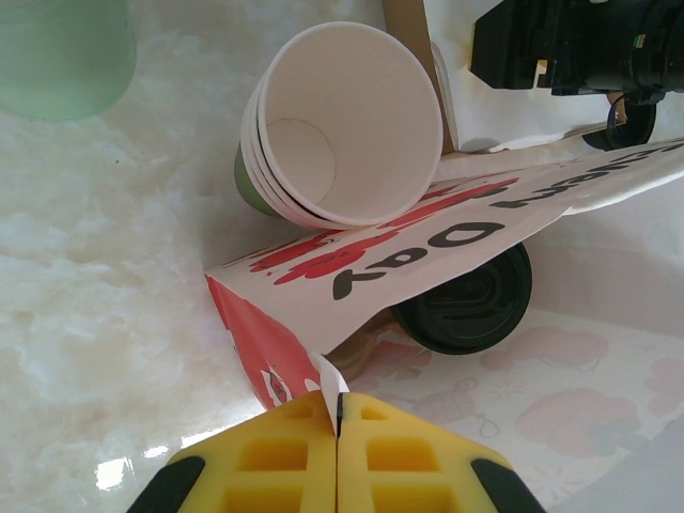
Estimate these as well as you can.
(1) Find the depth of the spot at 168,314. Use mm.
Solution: 305 mm
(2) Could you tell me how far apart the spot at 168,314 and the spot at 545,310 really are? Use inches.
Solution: 10.4 in
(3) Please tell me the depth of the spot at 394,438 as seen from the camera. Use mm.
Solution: 72 mm
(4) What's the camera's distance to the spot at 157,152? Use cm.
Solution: 29.8 cm
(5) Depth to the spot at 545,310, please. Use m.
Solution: 0.281 m
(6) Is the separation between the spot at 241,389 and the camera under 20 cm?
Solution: No
